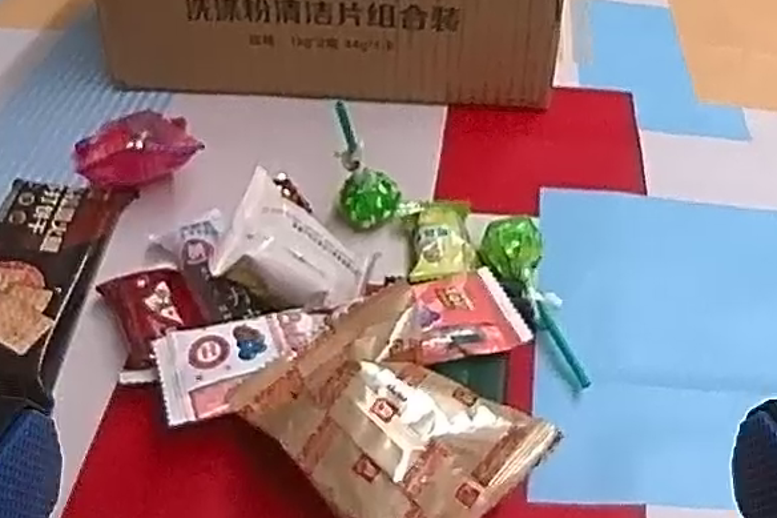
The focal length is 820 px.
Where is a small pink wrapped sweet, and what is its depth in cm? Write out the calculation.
Position in the image: (137, 152)
Edge pixels: (77, 174), (189, 129)
Size in pixels = √((189 - 77)² + (174 - 129)²) = 121 px
Real size ≈ 5.3 cm
Depth = focal length × real size / size in pixels = 820 × 5.3 / 121 = 35.9 cm
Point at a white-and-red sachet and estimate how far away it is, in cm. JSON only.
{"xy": [241, 358], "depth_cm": 26.1}
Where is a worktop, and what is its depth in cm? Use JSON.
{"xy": [720, 282], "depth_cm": 31.9}
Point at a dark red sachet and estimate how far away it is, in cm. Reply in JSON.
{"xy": [155, 305], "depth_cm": 28.9}
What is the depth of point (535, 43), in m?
0.383
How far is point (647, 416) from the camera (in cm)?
27.0
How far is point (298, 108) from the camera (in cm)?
41.4
